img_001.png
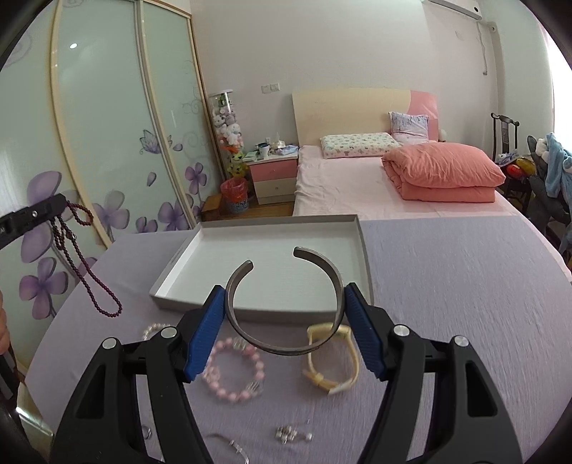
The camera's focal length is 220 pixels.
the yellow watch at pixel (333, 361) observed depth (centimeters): 21
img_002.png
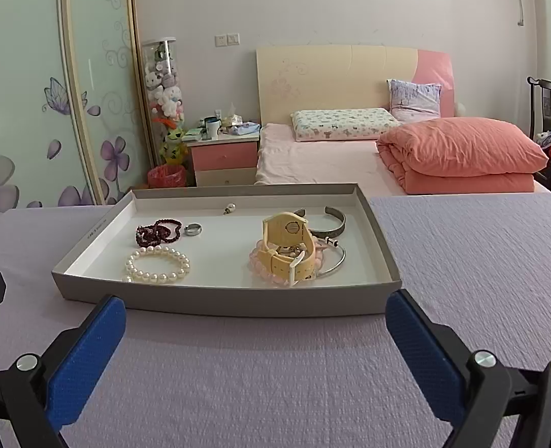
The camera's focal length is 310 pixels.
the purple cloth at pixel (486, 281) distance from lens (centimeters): 26
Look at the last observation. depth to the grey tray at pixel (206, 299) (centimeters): 24
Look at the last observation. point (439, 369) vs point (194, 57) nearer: point (439, 369)
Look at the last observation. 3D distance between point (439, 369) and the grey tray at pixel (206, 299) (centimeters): 20
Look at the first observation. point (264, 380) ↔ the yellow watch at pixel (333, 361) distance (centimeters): 8
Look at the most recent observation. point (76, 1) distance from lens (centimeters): 111
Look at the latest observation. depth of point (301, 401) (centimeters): 18
